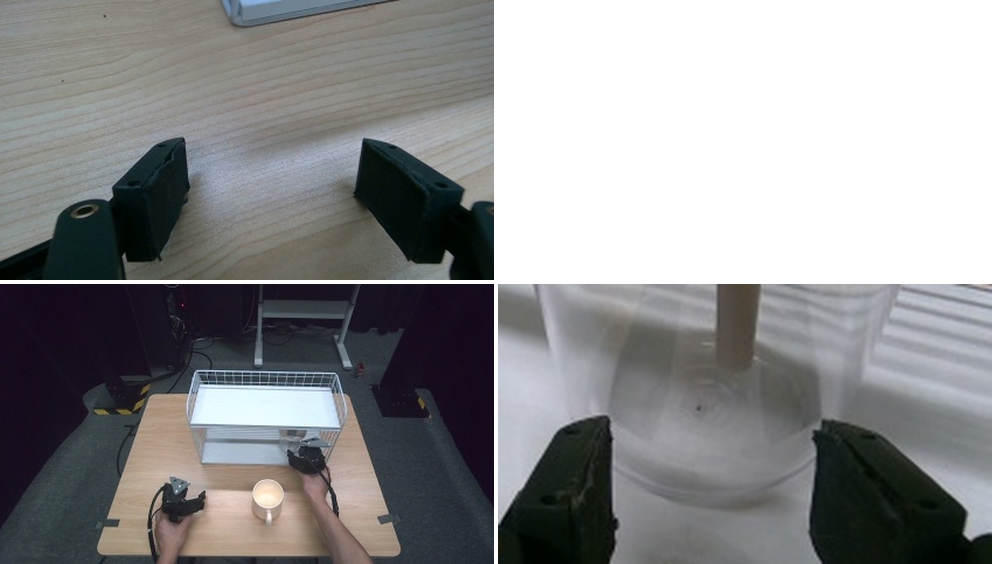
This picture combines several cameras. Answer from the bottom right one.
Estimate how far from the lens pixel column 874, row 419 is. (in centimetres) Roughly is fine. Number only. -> 15
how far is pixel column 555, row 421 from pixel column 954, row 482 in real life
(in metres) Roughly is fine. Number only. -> 0.10
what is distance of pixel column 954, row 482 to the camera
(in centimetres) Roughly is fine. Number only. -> 14
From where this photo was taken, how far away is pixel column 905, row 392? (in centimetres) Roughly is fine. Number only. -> 16
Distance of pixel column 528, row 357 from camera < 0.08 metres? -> no
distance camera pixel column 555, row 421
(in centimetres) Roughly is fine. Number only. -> 14
